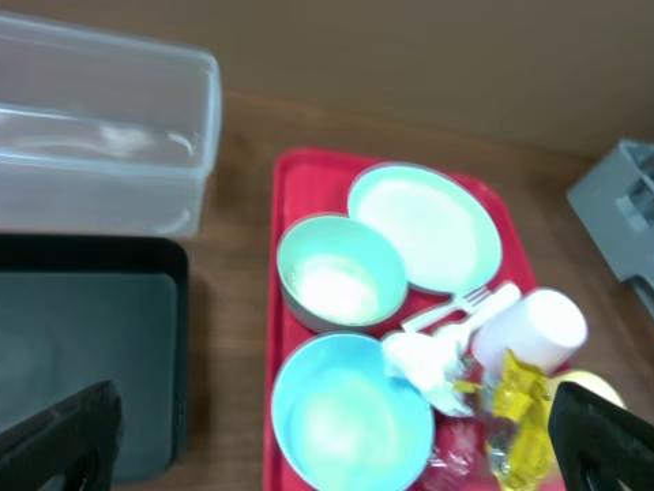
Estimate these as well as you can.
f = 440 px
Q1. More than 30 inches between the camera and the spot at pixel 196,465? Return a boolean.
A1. False

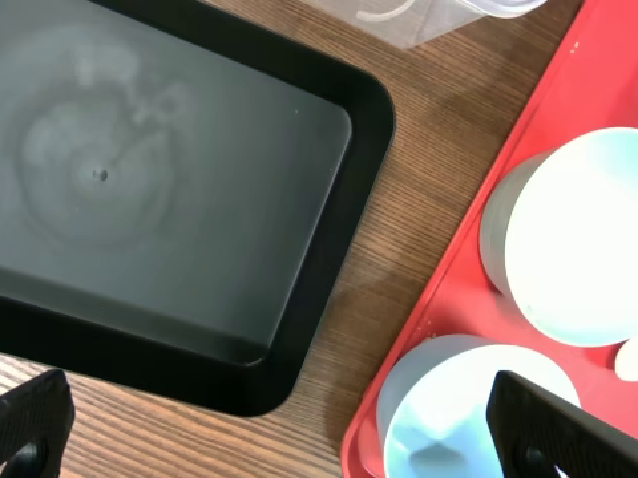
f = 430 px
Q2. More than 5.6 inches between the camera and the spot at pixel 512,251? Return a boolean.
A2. True

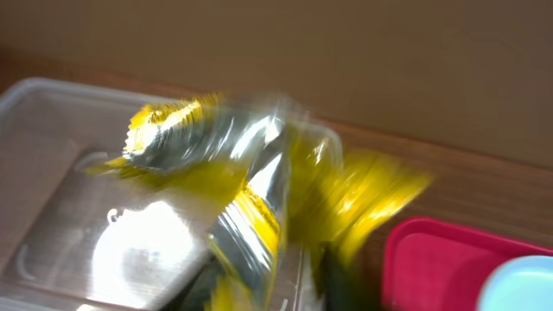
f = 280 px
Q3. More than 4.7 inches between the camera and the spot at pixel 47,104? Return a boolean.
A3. True

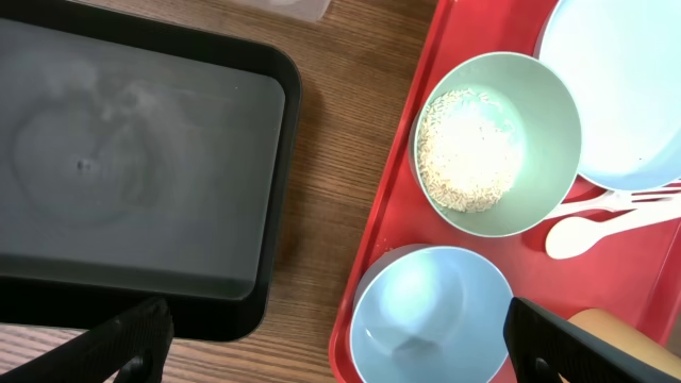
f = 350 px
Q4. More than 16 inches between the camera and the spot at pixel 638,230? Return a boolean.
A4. False

